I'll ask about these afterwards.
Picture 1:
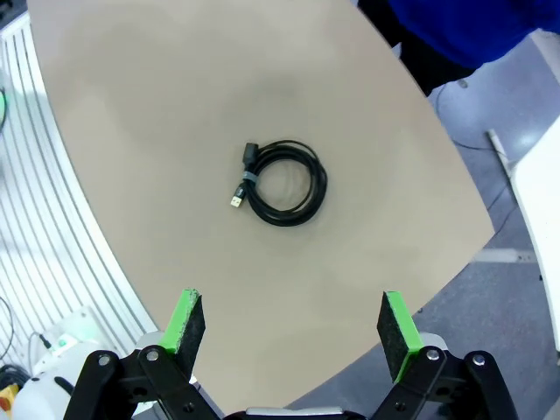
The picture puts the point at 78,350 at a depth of 47.1cm.
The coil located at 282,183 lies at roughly 47.1cm from the camera.
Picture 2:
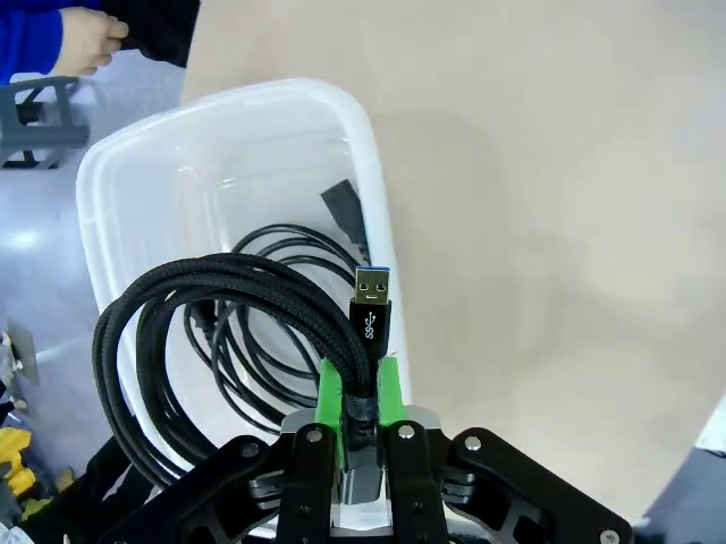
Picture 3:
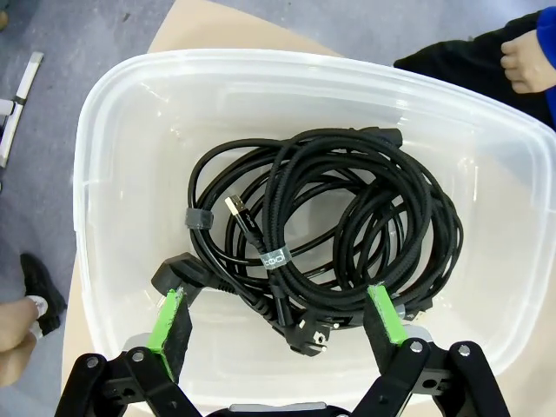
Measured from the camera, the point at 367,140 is 21.0cm away.
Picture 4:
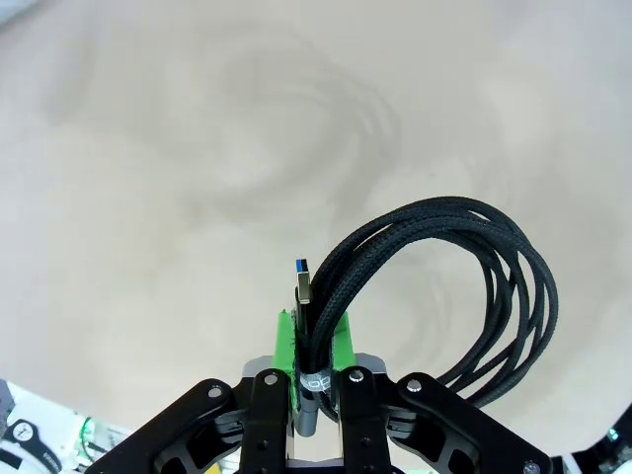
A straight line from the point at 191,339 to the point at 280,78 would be 21.3cm long.
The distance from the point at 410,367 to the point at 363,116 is 22.1cm.
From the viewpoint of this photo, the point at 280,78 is 20.4cm away.
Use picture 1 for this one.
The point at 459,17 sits 46.8cm from the camera.
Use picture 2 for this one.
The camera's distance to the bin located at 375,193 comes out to 21.1cm.
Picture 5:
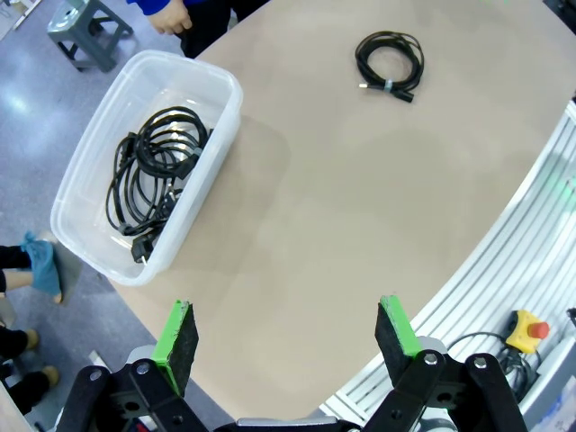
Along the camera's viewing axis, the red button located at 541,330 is 49.7cm out.
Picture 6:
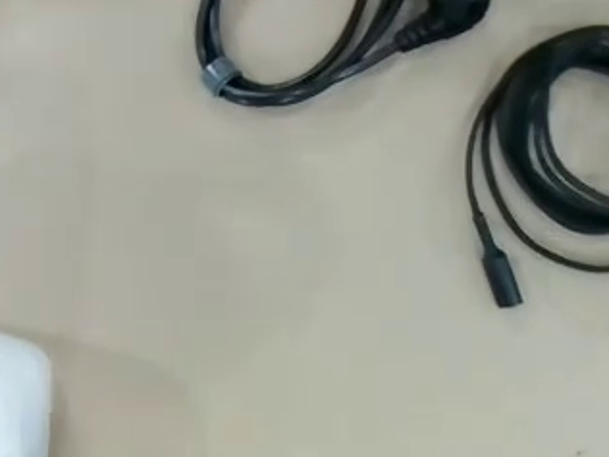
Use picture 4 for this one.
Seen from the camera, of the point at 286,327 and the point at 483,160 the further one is the point at 483,160.
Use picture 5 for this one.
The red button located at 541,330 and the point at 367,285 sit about 41.6cm from each other.
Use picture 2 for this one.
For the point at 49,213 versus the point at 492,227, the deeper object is the point at 49,213.
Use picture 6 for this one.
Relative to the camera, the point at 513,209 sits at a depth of 39.2cm.
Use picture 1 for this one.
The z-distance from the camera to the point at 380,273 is 48.6cm.
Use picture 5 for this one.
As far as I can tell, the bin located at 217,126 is 41.6cm from the camera.
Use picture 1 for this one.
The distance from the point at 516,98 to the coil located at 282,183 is 234.7cm.
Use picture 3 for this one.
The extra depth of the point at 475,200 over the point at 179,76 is 12.5cm.
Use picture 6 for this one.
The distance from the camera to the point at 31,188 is 41.3cm.
